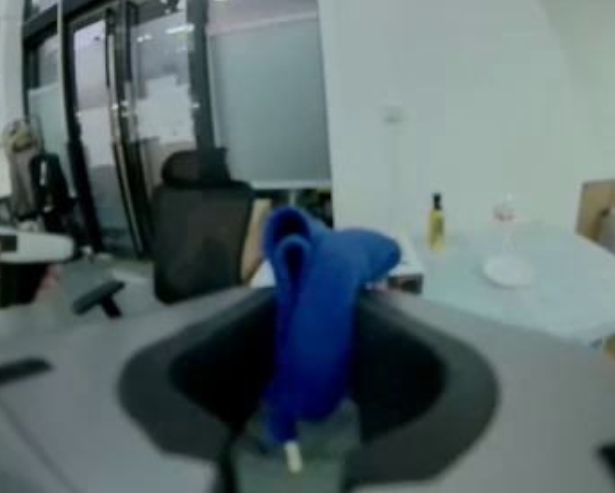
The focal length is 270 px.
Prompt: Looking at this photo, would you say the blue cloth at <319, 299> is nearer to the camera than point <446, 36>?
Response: yep

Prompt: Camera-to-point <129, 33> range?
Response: 154.3 centimeters

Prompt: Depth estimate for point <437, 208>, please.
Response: 86.3 centimeters

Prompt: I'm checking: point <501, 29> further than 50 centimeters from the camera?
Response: yep

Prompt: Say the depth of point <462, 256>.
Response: 85.9 centimeters

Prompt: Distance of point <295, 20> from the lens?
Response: 139.0 centimeters

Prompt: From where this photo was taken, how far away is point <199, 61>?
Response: 154.1 centimeters

